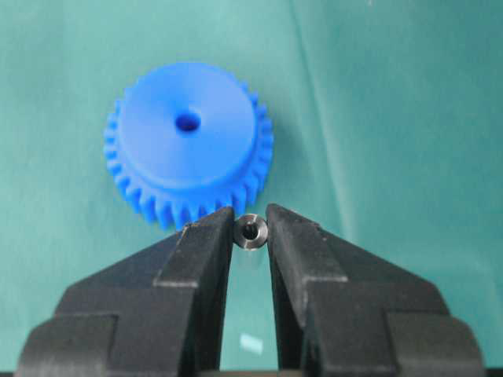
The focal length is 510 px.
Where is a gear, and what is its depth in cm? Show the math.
Pixel: (189, 139)
Edges: (107, 163), (271, 123)
Span in pixels = sqrt((271 - 107)**2 + (163 - 123)**2) = 169 px
Physical span ~ 8.9 cm
Depth = focal length * physical span / span in pixels = 510 * 8.9 / 169 = 26.9 cm
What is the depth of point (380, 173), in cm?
30.2
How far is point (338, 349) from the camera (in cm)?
7.4
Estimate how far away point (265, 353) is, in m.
0.270
